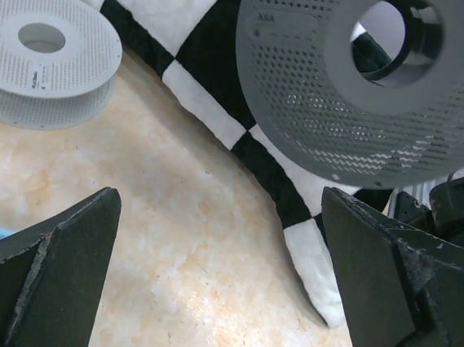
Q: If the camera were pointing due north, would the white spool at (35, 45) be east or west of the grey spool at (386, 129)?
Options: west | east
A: west
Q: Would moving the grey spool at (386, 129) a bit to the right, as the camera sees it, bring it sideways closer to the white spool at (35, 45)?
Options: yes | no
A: no
